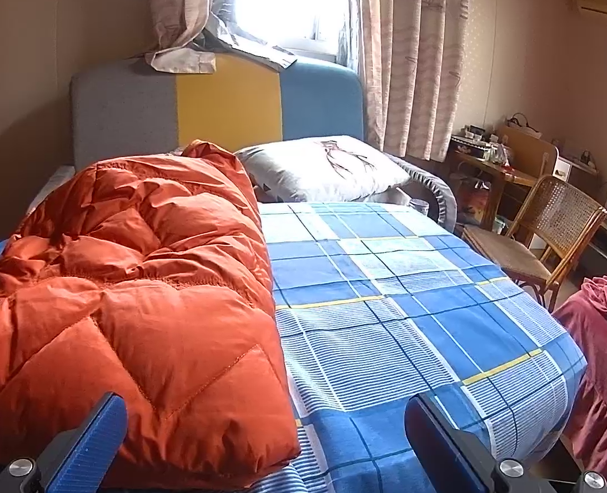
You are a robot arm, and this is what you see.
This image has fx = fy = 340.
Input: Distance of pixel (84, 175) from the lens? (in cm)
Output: ~25.6cm
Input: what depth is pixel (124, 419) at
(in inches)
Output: ~3.8in
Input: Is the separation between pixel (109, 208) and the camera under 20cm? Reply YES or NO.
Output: NO
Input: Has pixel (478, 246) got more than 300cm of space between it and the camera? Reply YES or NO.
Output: NO
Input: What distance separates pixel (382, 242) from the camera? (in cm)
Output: ~57.8cm
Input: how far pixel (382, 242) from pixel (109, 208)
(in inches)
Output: ~17.4in
